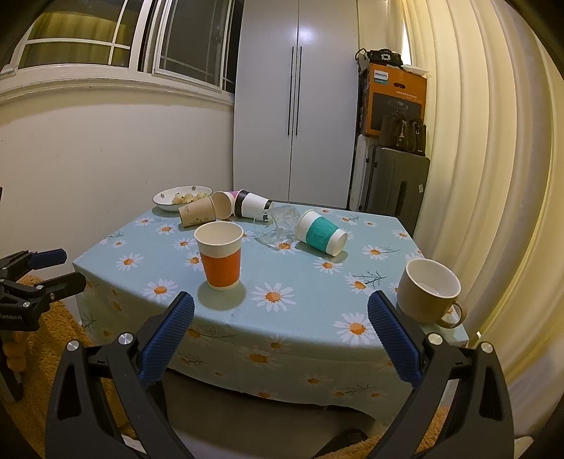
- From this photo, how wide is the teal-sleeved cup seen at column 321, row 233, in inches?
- approximately 2.5 inches
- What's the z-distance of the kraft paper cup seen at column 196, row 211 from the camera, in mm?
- approximately 500 millimeters
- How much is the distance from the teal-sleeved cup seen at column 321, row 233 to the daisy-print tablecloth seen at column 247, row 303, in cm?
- approximately 19.8 centimeters
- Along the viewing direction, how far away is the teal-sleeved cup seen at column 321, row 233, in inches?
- approximately 16.3 inches
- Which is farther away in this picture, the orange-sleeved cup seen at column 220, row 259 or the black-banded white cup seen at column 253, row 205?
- the black-banded white cup
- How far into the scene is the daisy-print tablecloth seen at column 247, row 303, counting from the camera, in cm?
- approximately 30.4 centimeters
